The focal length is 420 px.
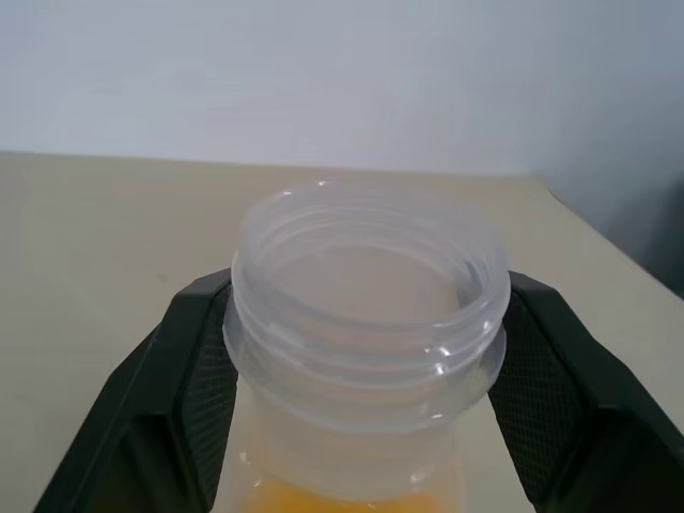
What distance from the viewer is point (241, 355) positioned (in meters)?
0.073

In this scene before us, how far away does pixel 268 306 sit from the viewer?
7.2cm

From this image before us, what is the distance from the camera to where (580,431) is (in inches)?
2.36

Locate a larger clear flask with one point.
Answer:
[370,310]

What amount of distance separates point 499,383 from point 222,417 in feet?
0.160

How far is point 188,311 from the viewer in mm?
70

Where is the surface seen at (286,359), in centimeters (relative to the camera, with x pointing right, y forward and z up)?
(-0.8, 6.9, -1.7)

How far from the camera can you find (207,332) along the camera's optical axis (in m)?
0.067

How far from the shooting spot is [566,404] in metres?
0.062

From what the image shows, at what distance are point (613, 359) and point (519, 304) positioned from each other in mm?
16

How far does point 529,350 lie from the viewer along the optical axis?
7.0 cm

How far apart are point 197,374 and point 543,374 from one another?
54mm

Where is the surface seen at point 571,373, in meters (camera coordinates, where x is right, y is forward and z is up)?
(0.035, 0.062, -0.018)

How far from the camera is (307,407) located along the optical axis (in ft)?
0.227
